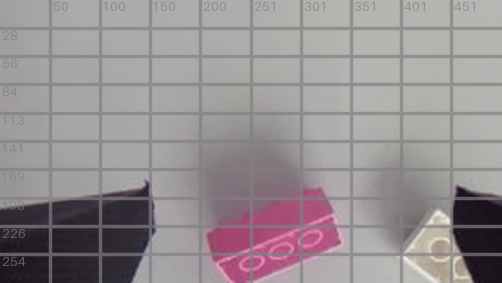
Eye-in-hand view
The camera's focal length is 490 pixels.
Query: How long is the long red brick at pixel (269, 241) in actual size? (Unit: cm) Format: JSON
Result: {"result_cm": 6.1}
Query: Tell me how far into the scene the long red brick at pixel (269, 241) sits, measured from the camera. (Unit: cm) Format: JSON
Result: {"result_cm": 22.3}
